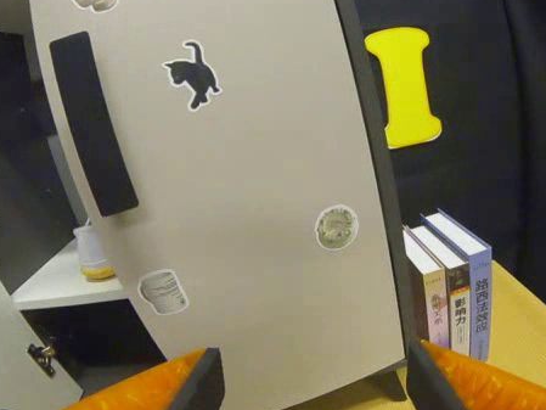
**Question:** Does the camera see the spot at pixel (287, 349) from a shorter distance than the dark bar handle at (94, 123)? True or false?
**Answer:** False.

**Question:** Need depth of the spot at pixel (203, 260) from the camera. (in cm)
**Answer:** 34.7

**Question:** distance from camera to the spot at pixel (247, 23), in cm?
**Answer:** 29.1

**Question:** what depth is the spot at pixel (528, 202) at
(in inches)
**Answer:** 35.6

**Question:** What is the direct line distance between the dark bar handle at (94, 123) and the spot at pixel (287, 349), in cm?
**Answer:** 31.8

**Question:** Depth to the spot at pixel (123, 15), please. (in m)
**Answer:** 0.268

